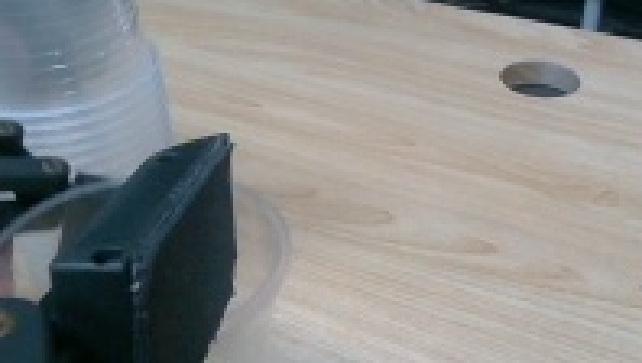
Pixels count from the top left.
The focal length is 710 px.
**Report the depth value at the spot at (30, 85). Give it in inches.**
9.4 in from the camera.

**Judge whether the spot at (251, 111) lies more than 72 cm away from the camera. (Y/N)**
N

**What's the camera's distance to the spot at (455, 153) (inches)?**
Roughly 14.6 in.

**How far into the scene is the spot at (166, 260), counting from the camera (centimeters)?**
That's 7.6 cm.

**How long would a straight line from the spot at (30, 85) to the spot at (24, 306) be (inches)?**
Around 7.3 in.

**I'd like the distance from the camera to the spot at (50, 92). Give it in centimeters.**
It's 24.0 cm away.

